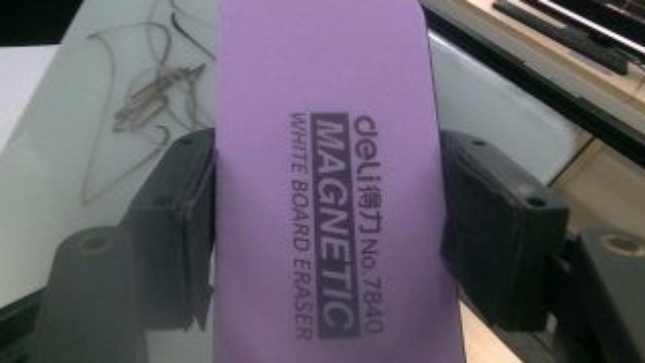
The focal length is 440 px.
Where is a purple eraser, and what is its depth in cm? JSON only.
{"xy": [337, 297], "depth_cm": 7.8}
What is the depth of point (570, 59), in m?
1.313
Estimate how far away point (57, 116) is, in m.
0.230
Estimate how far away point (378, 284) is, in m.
0.079
